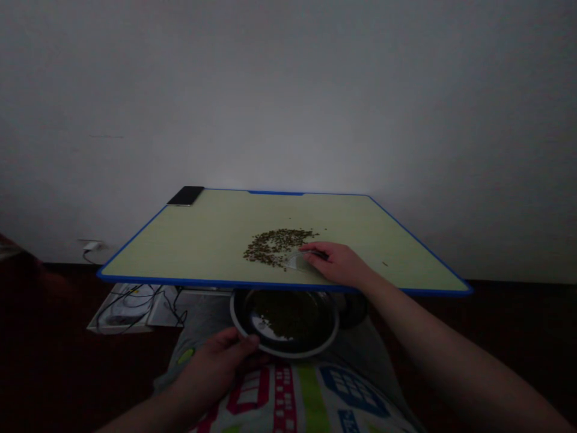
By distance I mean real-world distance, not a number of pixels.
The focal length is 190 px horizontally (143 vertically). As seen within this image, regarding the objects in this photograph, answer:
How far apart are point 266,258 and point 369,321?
0.269 metres

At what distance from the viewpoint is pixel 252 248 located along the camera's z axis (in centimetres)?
38.8

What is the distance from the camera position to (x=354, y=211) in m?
0.590

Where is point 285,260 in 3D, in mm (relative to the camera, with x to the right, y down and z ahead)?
(-8, 111, 369)

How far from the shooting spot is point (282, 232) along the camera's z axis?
1.461 ft

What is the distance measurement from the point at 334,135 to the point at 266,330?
707 mm

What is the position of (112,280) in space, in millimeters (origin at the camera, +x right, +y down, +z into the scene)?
(-300, 146, 284)

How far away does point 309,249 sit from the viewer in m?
0.354

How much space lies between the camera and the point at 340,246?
1.109 feet

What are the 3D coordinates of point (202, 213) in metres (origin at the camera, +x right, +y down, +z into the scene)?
(-0.227, -0.009, 0.478)

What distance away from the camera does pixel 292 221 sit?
19.73 inches

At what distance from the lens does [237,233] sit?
0.425 meters

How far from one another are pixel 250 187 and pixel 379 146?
0.443 metres

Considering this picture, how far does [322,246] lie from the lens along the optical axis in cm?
34.3

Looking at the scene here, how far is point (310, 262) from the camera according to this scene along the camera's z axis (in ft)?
1.115
